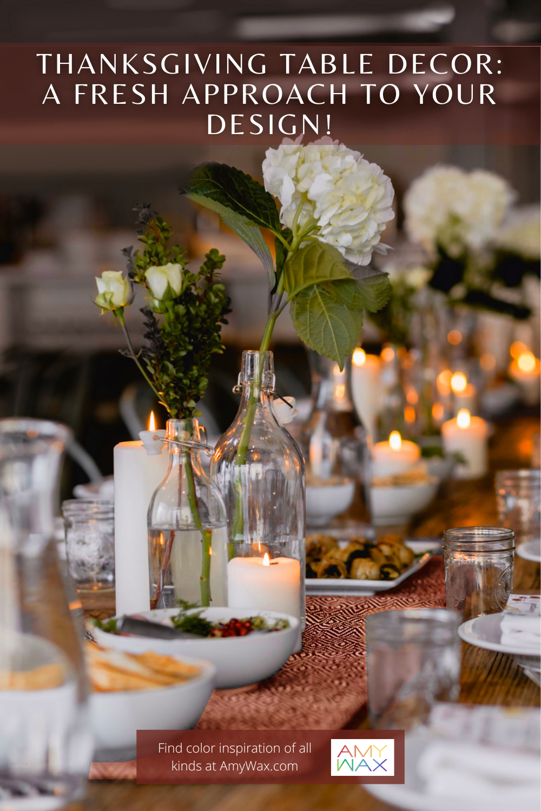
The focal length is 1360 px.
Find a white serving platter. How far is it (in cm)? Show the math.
Position in the image: (373, 585)
Edges: (307, 593), (440, 544)
Size in pixels = sqrt((440 - 307)**2 + (593 - 544)**2) = 142 px
Actual size ~ 16.6 cm
Distance from the camera = focal length * actual size / size in pixels = 1360 * 16.6 / 142 = 159.0 cm
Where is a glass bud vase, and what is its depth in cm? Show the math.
Position in the image: (261, 499)
Edges: (249, 351), (297, 648)
Size in pixels = sqrt((297 - 249)**2 + (648 - 351)**2) = 301 px
Actual size ~ 31.1 cm
Distance from the camera = focal length * actual size / size in pixels = 1360 * 31.1 / 301 = 140.5 cm
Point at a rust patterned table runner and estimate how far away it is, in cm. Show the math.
Position in the image: (314, 669)
Edges: (95, 778), (443, 582)
Size in pixels = sqrt((443 - 95)**2 + (778 - 582)**2) = 399 px
Actual size ~ 37.5 cm
Distance from the camera = focal length * actual size / size in pixels = 1360 * 37.5 / 399 = 127.8 cm
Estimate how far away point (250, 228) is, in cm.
138.0
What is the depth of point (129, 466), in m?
1.426
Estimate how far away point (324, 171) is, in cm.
132.0
